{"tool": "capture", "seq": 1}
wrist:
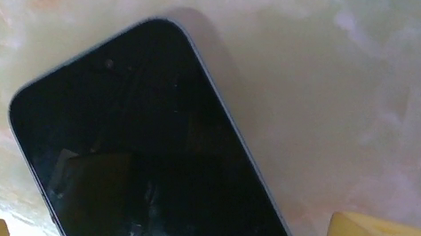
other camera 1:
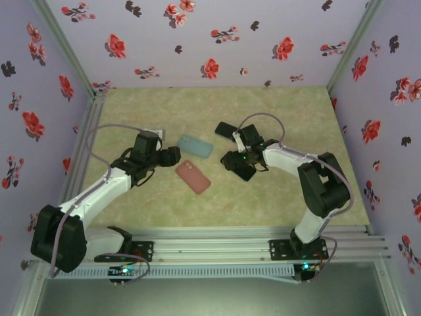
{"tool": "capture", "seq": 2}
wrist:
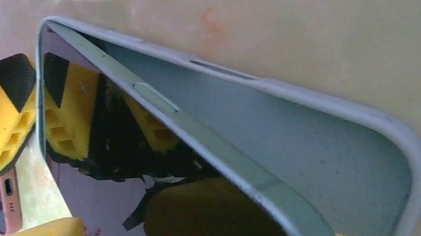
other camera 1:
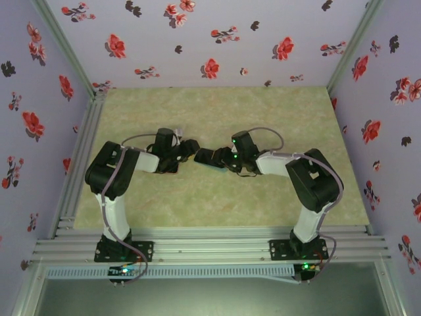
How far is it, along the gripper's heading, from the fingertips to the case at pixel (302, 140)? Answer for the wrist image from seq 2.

approx. 0.008 m

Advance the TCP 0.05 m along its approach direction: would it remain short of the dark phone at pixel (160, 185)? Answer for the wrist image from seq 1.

no

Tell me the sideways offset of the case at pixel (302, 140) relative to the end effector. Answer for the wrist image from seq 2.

right: 0.035 m

